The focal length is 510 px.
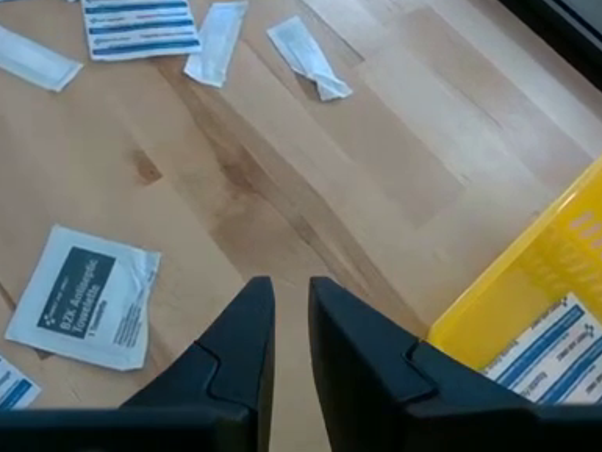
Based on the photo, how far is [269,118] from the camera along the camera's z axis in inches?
10.64

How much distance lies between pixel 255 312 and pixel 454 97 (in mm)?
261

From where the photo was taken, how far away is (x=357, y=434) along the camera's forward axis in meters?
0.079

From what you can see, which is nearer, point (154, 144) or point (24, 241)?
point (24, 241)

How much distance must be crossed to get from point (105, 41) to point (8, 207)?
0.106 meters

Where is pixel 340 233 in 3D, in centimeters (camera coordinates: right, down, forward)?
(1.8, 0.4, 25.1)

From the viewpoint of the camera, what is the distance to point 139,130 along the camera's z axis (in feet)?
0.810

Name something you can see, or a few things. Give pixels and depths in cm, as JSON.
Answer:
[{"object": "single grey-patched packet", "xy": [83, 297], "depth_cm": 20.5}]

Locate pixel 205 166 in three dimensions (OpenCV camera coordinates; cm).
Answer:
(-4.7, -2.9, 24.8)

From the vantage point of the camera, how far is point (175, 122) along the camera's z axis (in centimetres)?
25.4

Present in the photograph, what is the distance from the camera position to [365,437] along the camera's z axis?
7.6 centimetres

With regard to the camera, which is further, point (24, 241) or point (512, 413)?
point (24, 241)

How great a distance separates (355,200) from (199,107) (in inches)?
3.71

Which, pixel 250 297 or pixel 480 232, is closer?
pixel 250 297

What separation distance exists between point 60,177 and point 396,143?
6.86 inches

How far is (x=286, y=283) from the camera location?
0.233 meters

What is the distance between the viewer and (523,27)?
14.00 inches

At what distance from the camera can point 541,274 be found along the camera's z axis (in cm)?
26.7
